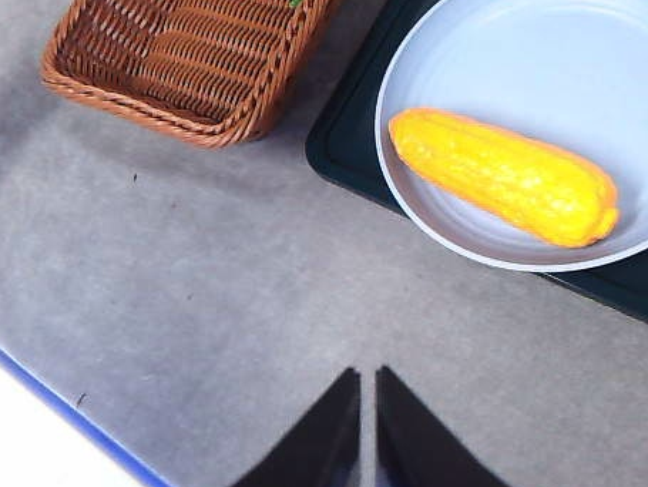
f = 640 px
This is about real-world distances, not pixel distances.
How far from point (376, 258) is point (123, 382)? 181 mm
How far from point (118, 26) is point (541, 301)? 359 mm
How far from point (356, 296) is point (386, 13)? 199 mm
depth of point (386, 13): 437 mm
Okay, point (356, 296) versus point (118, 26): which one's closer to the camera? point (356, 296)
